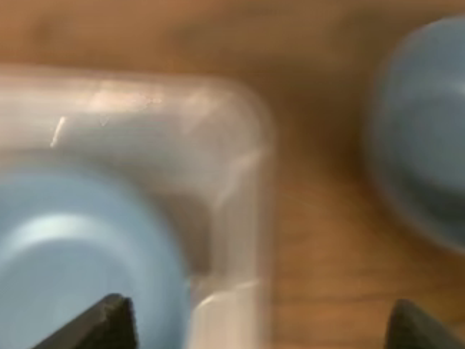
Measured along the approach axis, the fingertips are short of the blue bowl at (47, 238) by 197 millimeters.
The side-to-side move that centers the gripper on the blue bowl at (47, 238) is 144 millimeters left.
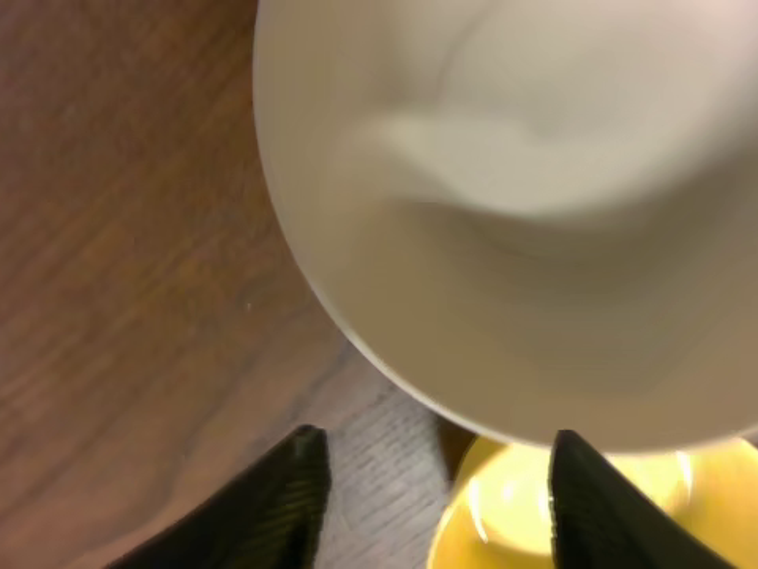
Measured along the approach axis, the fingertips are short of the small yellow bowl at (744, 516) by 63 millimeters.
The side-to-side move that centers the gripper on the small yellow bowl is 114 millimeters right.
